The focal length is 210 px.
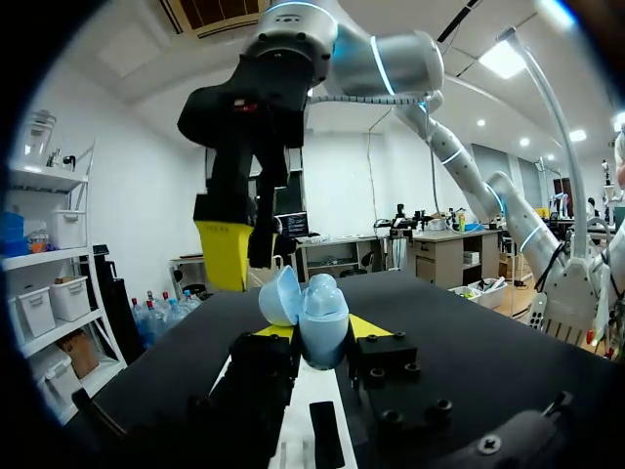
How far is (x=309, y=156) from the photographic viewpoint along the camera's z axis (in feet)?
9.44

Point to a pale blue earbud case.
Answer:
[321, 317]

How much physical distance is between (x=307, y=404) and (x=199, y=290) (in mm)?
2279

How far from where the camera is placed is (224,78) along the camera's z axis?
1346mm

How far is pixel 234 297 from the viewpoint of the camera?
1.925 ft

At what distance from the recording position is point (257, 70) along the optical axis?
0.11 meters

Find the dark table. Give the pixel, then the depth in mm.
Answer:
(459, 323), 283 mm

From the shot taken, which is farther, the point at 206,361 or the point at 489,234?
the point at 489,234

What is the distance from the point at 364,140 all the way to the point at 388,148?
0.38 meters

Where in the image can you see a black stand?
(327, 434)

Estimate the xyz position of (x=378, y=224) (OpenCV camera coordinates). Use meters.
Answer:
(0.652, -0.168, 2.325)

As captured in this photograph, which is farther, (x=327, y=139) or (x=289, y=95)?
(x=327, y=139)

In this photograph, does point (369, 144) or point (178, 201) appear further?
point (369, 144)

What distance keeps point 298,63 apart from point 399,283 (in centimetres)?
58.0

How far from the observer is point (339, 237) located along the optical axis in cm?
268.0

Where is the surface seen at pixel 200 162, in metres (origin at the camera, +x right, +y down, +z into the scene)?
(-1.981, -1.241, 2.771)

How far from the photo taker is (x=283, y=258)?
6.289 ft

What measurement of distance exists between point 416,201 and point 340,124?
1.62m

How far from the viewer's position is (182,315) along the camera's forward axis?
4.250ft

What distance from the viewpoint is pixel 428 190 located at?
9.410 ft
